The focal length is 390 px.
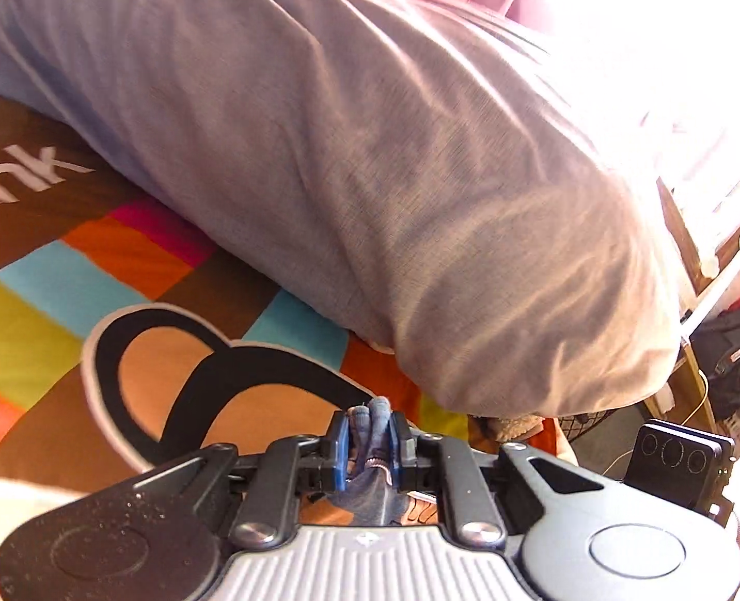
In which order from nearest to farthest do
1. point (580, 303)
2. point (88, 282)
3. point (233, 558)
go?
1. point (233, 558)
2. point (88, 282)
3. point (580, 303)

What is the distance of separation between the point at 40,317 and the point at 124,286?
6.4cm

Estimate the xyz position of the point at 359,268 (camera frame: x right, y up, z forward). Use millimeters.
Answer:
(-8, 23, 275)

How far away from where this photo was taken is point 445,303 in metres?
0.275

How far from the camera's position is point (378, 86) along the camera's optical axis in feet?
0.673

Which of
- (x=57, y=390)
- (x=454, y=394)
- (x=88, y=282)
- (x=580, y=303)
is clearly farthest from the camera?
(x=454, y=394)

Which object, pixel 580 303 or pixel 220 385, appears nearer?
pixel 220 385

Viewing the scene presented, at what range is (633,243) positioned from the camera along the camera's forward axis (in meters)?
0.249

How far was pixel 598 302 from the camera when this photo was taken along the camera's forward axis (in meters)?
0.266

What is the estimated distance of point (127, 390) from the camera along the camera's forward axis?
0.161m

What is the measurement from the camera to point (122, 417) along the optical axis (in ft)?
0.489

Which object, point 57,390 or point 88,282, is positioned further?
point 88,282

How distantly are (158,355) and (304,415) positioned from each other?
0.335 feet

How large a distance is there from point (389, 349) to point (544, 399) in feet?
0.497

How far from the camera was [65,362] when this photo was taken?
5.60 inches

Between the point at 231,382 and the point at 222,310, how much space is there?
0.060 m

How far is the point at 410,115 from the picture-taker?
0.211 m

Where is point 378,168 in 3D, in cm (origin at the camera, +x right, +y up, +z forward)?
(0.5, 8.1, 22.4)

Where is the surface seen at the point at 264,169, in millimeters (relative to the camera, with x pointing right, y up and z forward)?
(-70, 89, 241)

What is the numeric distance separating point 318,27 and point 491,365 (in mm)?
279

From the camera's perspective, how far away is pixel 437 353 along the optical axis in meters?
0.302

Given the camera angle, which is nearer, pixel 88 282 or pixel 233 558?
pixel 233 558

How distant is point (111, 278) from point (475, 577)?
240 mm
